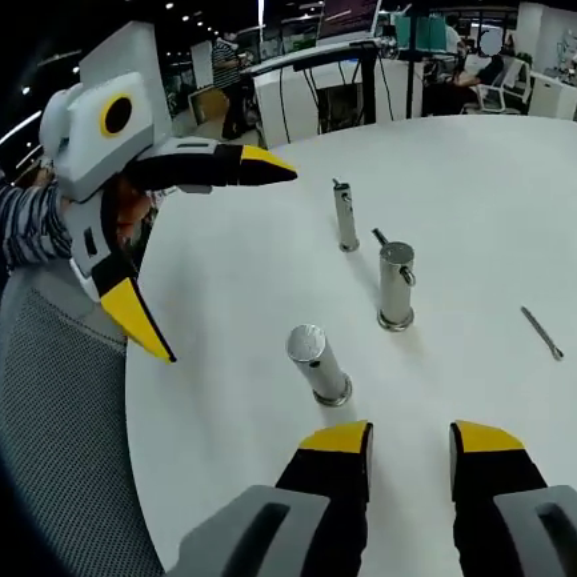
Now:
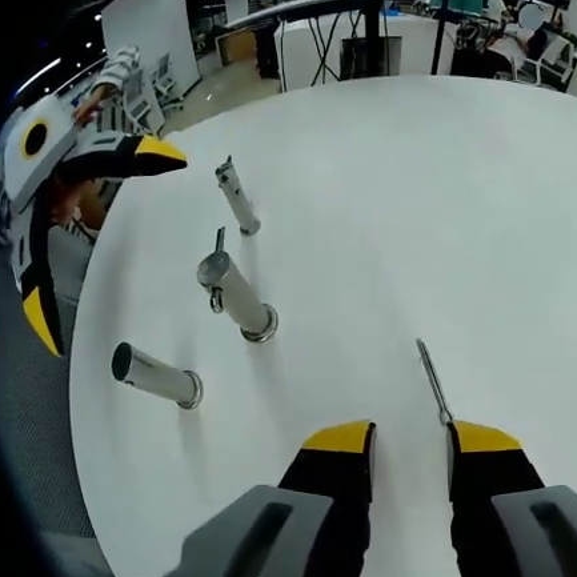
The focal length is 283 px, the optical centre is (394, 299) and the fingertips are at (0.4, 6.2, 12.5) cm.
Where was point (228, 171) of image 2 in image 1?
[347, 190]
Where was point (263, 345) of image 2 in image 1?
[402, 335]
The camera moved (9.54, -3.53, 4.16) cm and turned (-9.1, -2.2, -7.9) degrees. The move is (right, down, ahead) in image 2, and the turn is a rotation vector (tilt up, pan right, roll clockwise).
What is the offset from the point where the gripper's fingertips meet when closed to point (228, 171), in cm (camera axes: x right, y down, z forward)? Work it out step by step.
Match in image 1: (347, 190)
Lens distortion: too large to triangulate
Depth by eye ≈ 15.1 cm
Right of the camera ≈ -11.1 cm
Down from the camera ≈ -8.6 cm
Offset = (right, down, depth) - fingertips = (-11.1, -8.6, 15.1) - (0.4, 6.2, 12.5) = (-11.5, -14.8, 2.6) cm
Between the fingers? no
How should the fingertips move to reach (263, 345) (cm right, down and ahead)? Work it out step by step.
Match in image 1: (402, 335)
Lens distortion: too large to triangulate
Depth by eye ≈ 16.2 cm
Right of the camera ≈ -8.2 cm
Down from the camera ≈ 2.9 cm
Offset = (right, down, depth) - fingertips = (-8.2, 2.9, 16.2) - (0.4, 6.2, 12.5) = (-8.6, -3.3, 3.7) cm
Between the fingers? no
